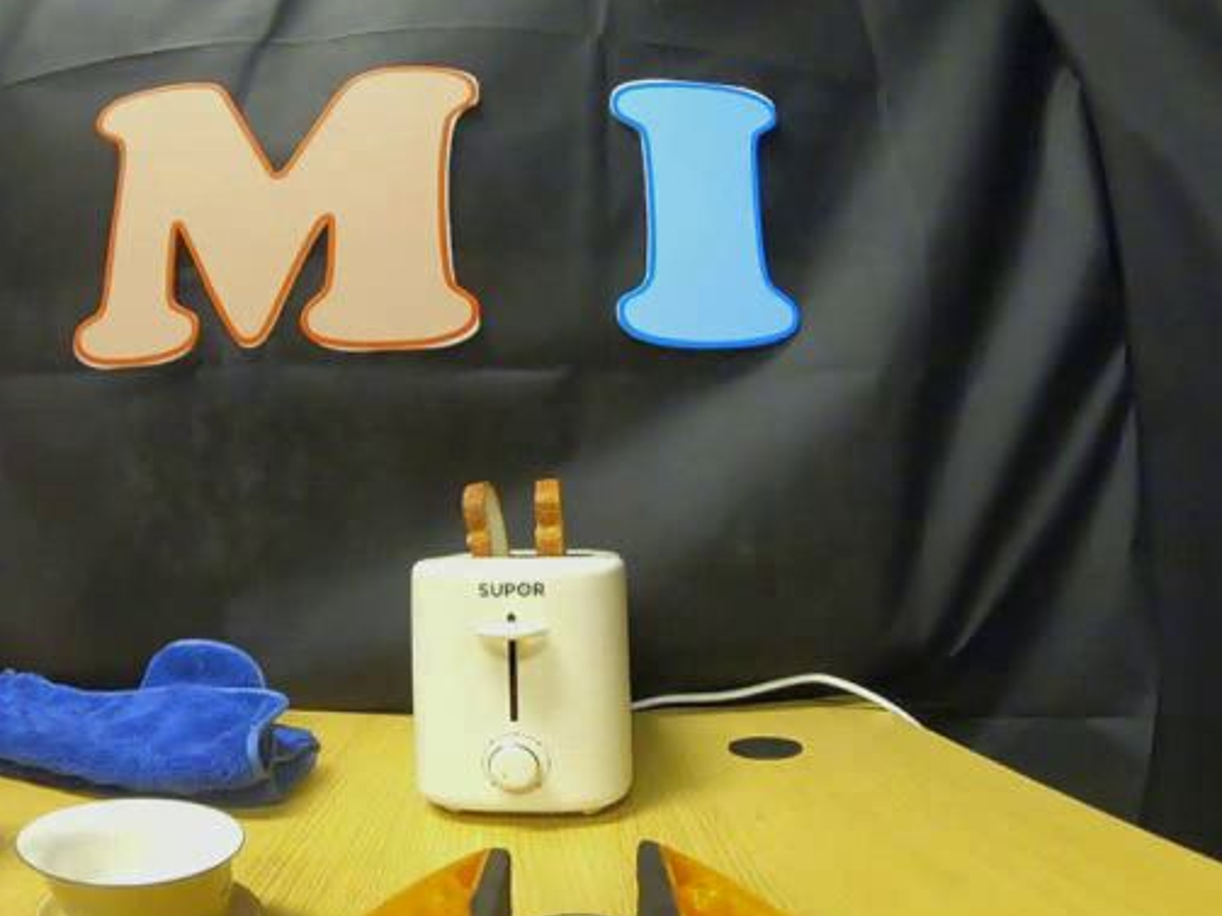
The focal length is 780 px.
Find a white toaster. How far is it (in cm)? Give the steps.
Location: (521, 686)
Opposite edges: (411, 668), (628, 668)
Size in the image = 628 − 411 = 217 px
Physical size ≈ 12.4 cm
Distance from the camera = focal length × physical size ÷ size in the image = 780 × 12.4 ÷ 217 = 44.6 cm
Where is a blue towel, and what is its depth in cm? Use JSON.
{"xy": [185, 739], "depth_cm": 42.4}
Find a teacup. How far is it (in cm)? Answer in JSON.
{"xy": [132, 856], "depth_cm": 23.5}
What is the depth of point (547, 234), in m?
0.666
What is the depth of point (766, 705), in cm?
69.3
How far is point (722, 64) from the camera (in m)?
0.681
